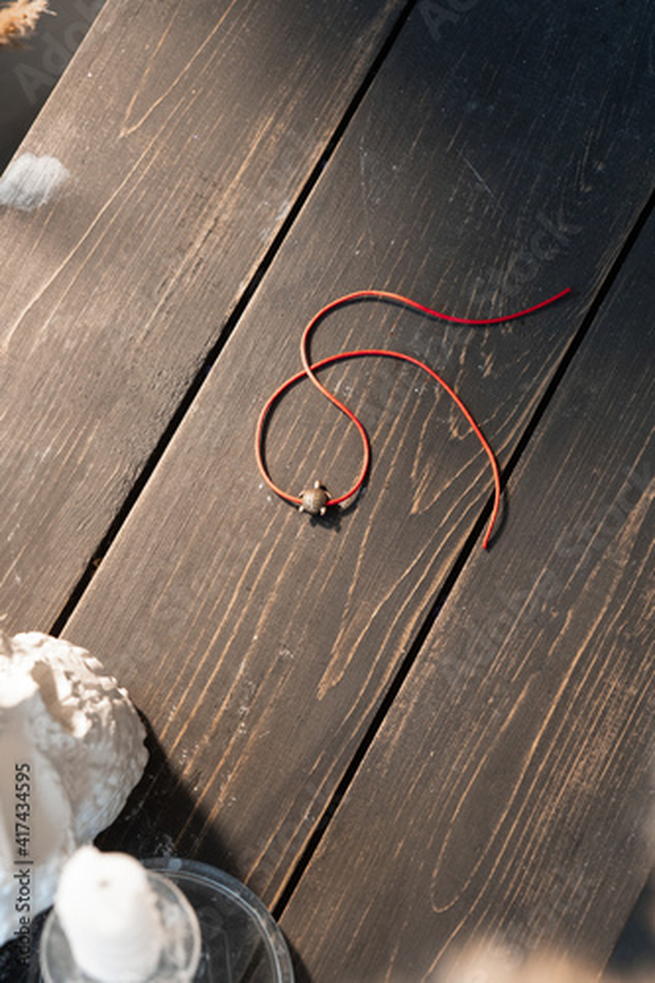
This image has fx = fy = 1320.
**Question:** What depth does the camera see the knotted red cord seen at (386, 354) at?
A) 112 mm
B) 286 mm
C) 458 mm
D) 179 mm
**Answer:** C) 458 mm

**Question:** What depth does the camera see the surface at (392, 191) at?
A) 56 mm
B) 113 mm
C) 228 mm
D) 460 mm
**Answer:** D) 460 mm

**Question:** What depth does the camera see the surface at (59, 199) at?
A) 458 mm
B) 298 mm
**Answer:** A) 458 mm

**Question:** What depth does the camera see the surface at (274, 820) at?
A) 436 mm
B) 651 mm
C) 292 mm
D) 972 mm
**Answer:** A) 436 mm

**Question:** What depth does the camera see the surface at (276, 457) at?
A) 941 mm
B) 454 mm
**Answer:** B) 454 mm

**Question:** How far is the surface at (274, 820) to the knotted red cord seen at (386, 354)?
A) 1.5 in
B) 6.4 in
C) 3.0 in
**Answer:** B) 6.4 in

